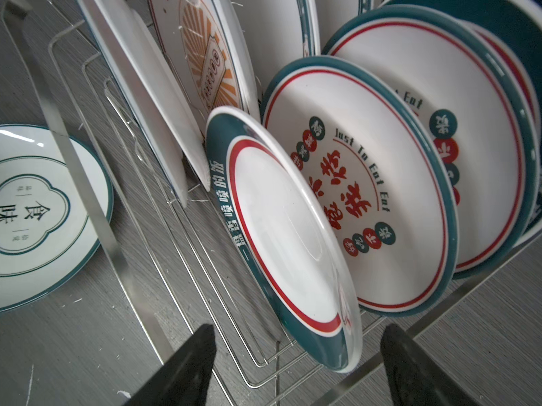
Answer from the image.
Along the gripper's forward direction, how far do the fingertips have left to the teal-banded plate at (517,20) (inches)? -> 2.7
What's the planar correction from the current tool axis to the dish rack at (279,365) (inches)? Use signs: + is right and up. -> (-0.9, -7.2)
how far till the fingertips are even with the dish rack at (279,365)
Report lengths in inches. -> 3.6
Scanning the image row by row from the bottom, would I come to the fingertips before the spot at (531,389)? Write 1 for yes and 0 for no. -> 0
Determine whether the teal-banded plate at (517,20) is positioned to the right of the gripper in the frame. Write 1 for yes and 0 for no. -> 1
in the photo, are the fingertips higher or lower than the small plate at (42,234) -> lower
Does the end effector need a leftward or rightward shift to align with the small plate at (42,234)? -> left
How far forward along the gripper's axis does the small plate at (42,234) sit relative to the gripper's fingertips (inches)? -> 6.7
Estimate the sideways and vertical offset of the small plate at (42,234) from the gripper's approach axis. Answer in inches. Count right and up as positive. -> (-12.1, -2.5)
